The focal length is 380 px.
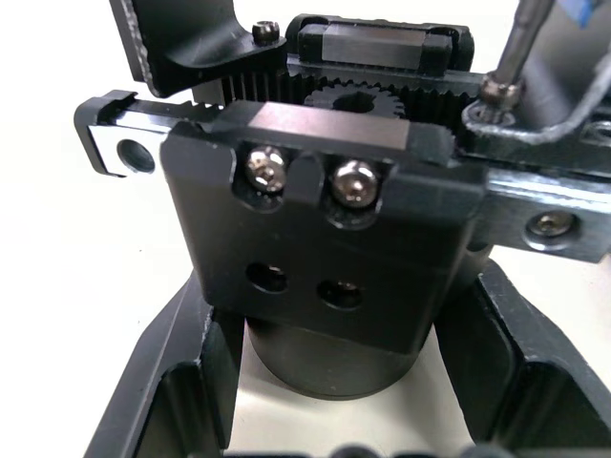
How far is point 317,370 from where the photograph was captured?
0.254ft

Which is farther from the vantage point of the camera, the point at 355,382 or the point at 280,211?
the point at 355,382

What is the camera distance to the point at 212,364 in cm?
6.4

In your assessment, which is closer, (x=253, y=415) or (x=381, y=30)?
(x=381, y=30)

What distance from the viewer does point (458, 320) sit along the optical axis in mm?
71

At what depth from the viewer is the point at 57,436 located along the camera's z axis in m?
0.083

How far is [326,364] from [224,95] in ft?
0.182

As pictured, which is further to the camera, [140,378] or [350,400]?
[350,400]

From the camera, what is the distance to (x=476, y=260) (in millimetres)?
62

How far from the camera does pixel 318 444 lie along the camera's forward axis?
0.083 m

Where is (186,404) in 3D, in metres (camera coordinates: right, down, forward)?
(-0.020, 0.029, 0.061)

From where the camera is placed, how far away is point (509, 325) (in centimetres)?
6.1

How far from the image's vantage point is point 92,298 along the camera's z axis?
10.6 cm

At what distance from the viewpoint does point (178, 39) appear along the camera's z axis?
61 mm

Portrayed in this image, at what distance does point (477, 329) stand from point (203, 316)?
4.9 cm

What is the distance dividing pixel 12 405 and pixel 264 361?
6.1 cm

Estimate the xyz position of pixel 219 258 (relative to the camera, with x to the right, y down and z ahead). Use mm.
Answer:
(-13, 4, 54)

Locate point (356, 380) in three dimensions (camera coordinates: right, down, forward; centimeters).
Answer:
(1.1, 3.2, 7.8)

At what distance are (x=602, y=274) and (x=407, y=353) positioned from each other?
0.306 ft

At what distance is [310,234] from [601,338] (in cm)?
9.4
